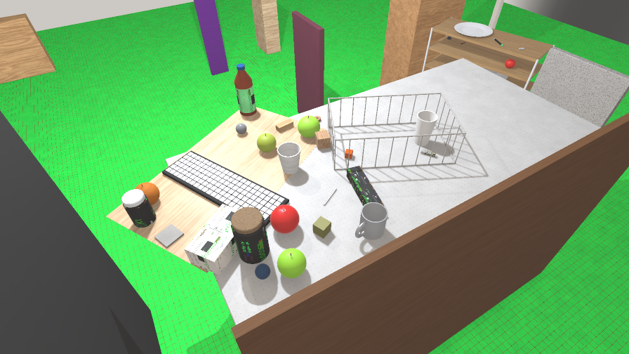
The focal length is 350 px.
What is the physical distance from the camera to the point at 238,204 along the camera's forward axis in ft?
3.50

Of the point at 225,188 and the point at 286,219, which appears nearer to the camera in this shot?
the point at 286,219

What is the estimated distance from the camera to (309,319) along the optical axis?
646 mm

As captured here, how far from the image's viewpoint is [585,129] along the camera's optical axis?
1331 mm

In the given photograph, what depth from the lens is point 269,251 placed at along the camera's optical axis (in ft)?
3.13

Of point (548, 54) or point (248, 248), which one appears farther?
point (548, 54)

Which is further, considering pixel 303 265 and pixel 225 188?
pixel 225 188

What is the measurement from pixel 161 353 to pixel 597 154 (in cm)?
180.7

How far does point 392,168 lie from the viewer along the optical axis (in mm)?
1192

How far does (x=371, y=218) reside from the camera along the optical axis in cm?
102.8

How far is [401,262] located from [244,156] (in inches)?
28.50

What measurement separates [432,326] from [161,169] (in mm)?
1998

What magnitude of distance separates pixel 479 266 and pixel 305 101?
1.93 m

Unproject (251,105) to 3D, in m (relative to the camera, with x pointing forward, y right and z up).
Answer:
(1.402, -0.250, 0.283)

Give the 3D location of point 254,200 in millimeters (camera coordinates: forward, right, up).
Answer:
(1079, -184, -72)

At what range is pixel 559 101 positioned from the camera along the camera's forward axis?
1681 millimetres

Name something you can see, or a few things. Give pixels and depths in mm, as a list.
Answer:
- cup (425, 126): 1207 mm
- box (362, 185): 1086 mm
- ball (262, 271): 879 mm
- jar (138, 208): 970 mm

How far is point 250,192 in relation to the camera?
1.10 meters
